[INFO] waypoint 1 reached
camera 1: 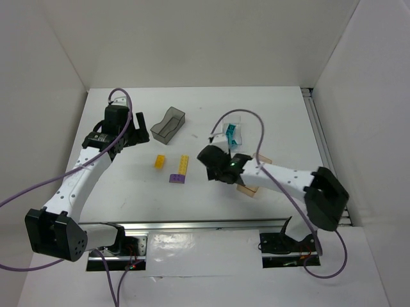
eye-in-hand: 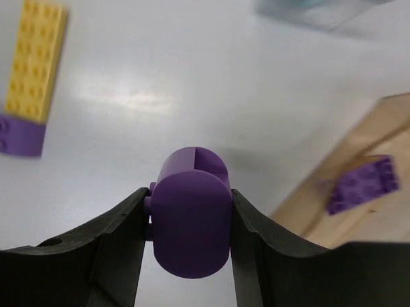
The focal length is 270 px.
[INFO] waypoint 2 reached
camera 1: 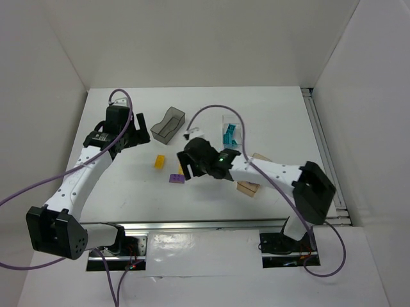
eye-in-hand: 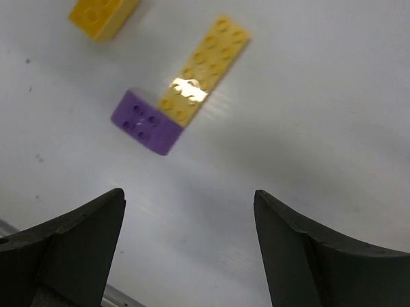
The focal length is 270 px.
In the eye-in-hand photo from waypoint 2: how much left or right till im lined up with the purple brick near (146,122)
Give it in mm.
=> 40 left
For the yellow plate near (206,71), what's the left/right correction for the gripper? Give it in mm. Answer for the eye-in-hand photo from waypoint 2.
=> 12 right
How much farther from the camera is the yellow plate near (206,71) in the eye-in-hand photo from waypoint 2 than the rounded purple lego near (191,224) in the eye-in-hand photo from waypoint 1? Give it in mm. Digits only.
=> 102
